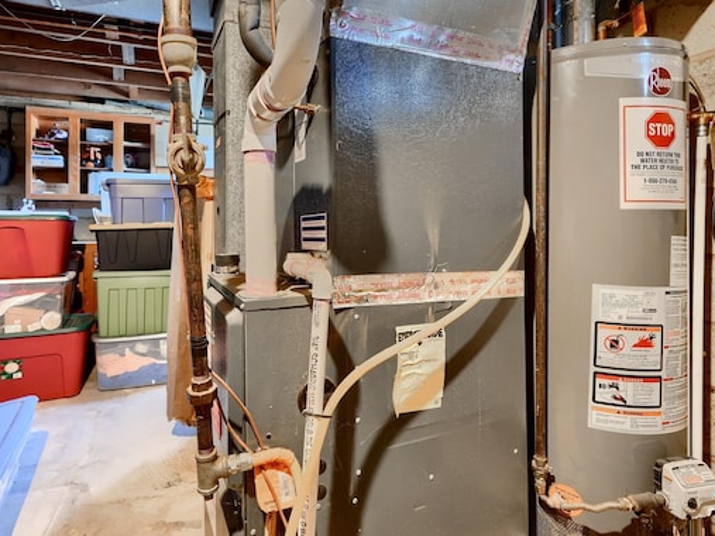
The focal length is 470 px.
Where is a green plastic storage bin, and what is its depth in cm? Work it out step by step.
Pixel: (131, 302)
Edge pixels: (96, 308), (167, 296)
Size in pixels = √((167 − 96)² + (308 − 296)²) = 72 px
Actual size ≈ 41.8 cm
Distance = focal length × actual size / size in pixels = 470 × 41.8 / 72 = 272.9 cm
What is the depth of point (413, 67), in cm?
114.3
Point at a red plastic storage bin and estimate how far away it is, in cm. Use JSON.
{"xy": [9, 366], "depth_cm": 247.3}
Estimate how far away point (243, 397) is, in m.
1.050
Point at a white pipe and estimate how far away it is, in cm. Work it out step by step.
Pixel: (697, 299)
Edge pixels: (694, 457), (700, 127)
Size in pixels = √((700 − 694)² + (457 − 127)²) = 330 px
Actual size ≈ 86.0 cm
Distance = focal length × actual size / size in pixels = 470 × 86.0 / 330 = 122.5 cm
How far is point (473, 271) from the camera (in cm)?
117.9
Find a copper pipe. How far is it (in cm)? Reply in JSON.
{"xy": [540, 248], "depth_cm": 121.2}
